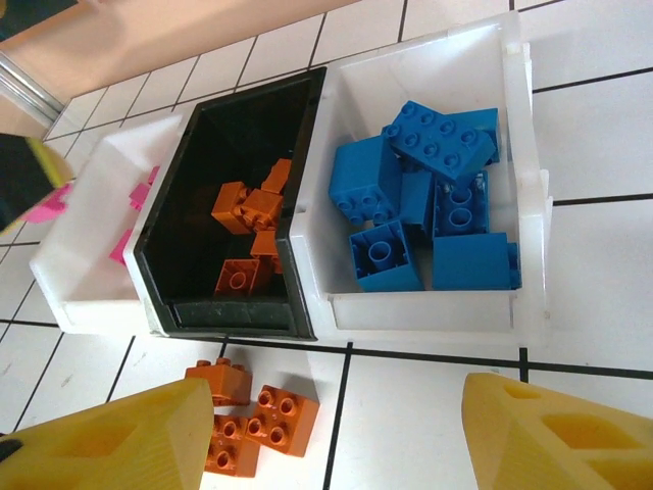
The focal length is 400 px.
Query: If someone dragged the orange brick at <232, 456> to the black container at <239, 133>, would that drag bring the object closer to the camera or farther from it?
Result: farther
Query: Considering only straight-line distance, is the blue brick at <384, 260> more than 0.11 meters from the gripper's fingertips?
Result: yes
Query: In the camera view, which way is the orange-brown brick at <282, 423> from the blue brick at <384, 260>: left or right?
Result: left
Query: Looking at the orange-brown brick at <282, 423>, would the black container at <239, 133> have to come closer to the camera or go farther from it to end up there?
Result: closer
